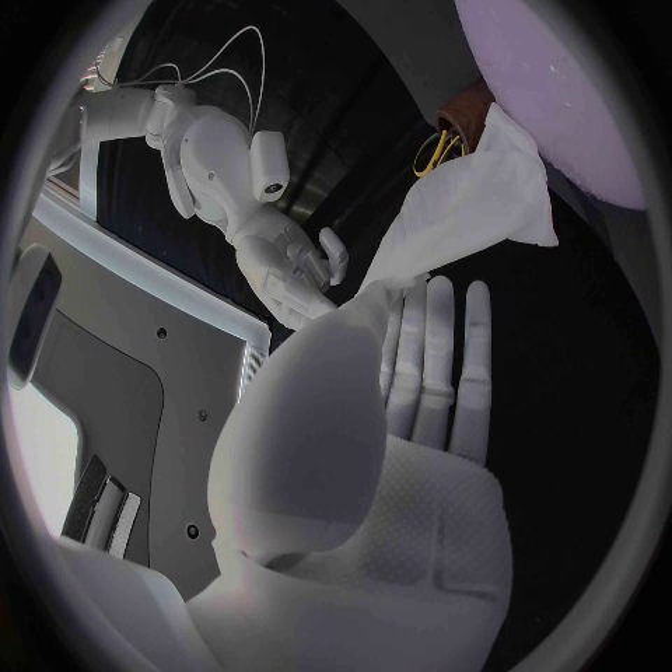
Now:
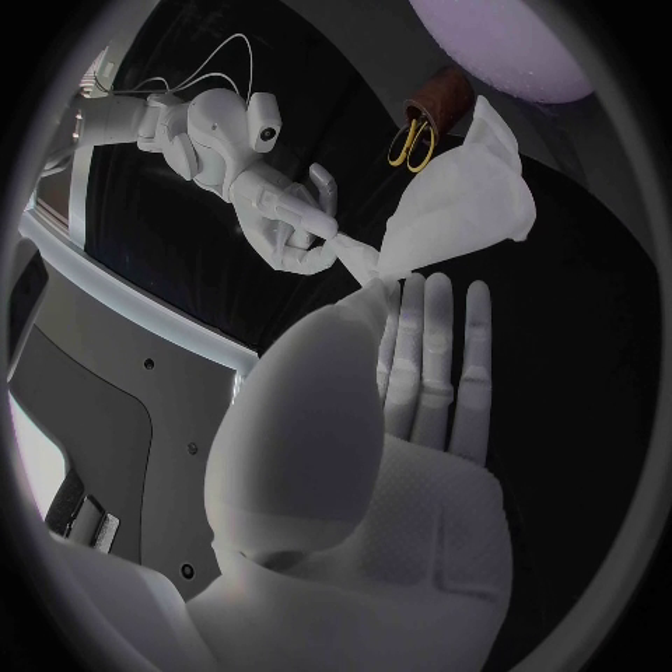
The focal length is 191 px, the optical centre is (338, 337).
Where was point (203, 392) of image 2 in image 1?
[214, 362]
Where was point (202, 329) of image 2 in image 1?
[214, 300]
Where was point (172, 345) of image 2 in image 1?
[185, 315]
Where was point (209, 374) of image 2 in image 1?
[220, 344]
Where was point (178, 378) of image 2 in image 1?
[190, 348]
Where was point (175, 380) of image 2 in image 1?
[187, 349]
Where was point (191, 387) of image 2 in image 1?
[202, 356]
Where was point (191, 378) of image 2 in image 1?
[202, 348]
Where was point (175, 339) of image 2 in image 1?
[188, 309]
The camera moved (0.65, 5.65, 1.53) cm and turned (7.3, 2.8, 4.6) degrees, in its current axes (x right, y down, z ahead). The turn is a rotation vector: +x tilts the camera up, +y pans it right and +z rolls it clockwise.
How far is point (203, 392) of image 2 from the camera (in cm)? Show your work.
In image 1: (214, 362)
Lens distortion: too large to triangulate
Depth by eye ≈ 109.0 cm
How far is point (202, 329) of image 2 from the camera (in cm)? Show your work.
In image 1: (214, 300)
Lens distortion: too large to triangulate
Depth by eye ≈ 123.0 cm
